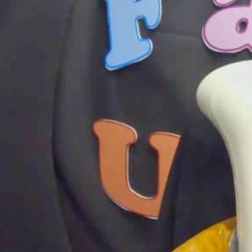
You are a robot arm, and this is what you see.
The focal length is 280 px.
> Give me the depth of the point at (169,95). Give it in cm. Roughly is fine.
72 cm
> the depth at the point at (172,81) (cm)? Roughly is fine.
71 cm
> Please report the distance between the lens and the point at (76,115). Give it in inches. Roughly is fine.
35 in
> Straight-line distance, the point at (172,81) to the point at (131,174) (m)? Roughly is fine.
0.32 m
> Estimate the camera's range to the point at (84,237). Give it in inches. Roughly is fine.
37 in
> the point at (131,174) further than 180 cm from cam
No
